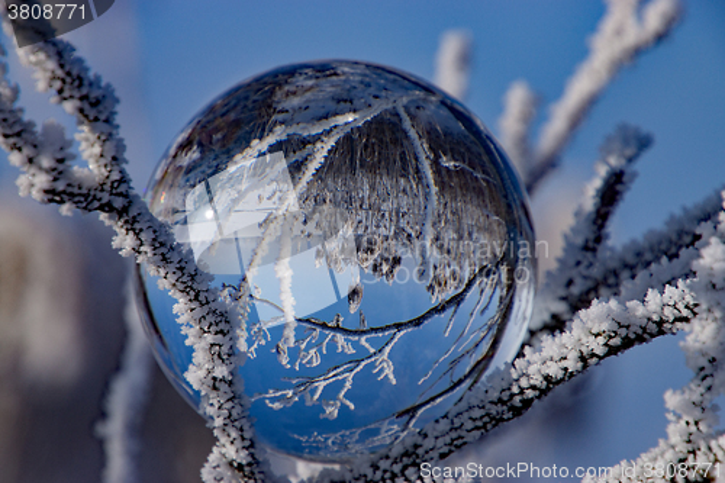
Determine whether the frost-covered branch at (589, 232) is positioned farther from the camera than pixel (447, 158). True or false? true
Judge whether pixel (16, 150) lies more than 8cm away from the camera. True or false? false
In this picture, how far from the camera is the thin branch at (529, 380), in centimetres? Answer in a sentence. Along the camera's viewing axis, the thin branch at (529, 380) is 8.9cm out.
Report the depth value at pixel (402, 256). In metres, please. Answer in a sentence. From the viewpoint of this photo, pixel (402, 256) is 0.093m away.
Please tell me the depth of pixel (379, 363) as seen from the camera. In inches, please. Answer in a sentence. The depth of pixel (379, 363) is 3.8in.
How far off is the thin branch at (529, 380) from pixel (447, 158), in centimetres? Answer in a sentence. From pixel (447, 158) to the thin branch at (529, 380) it is 4.4cm.
